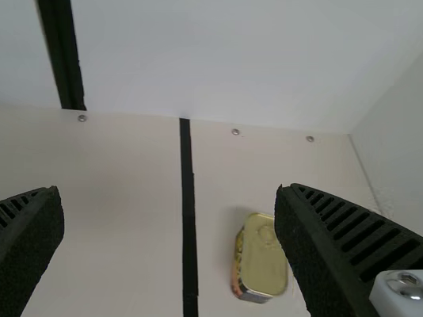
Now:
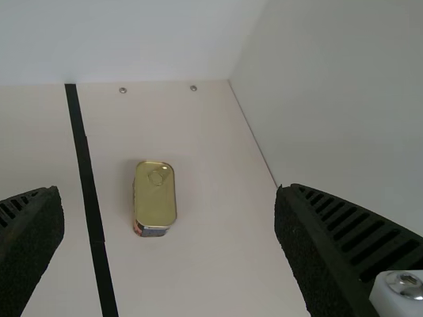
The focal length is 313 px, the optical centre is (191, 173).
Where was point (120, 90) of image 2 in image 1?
[233, 132]
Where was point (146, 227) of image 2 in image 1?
[249, 291]
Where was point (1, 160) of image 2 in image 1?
[109, 186]
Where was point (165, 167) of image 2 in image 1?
hidden
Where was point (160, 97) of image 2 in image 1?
[273, 145]
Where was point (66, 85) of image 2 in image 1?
[181, 120]
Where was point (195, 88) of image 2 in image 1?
[312, 139]
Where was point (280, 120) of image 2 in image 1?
[422, 190]
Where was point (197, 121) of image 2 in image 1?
[312, 176]
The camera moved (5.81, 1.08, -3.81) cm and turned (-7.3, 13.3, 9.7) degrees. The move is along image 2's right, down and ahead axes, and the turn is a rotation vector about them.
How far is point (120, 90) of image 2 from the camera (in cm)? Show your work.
Same point in image 1: (233, 132)
Lens distortion: small
Corrected for the turn = (233, 132) rotated by (7.3, -13.3, -9.7) degrees = (149, 90)
Shift in x = 149 − 120 = 29 px
Pixels from centre = 149 − 191 = -42 px
Depth = (focal length × move right − pixels from centre × move ahead) / shift = (313 × 5.81 − (-42) × (-3.81)) / 29 = (1818.53 − 160.02) / 29 = 1658.51 / 29 = 57.2 cm
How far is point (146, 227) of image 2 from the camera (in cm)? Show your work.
Same point in image 1: (249, 291)
Lens distortion: small
Corrected for the turn = (249, 291) rotated by (7.3, -13.3, -9.7) degrees = (190, 241)
Shift in x = 190 − 146 = 44 px
Pixels from centre = 190 − 191 = -1 px
Depth = (focal length × move right − pixels from centre × move ahead) / shift = (313 × 5.81 − (-1) × (-3.81)) / 44 = (1818.53 − 3.81) / 44 = 1814.72 / 44 = 41.2 cm
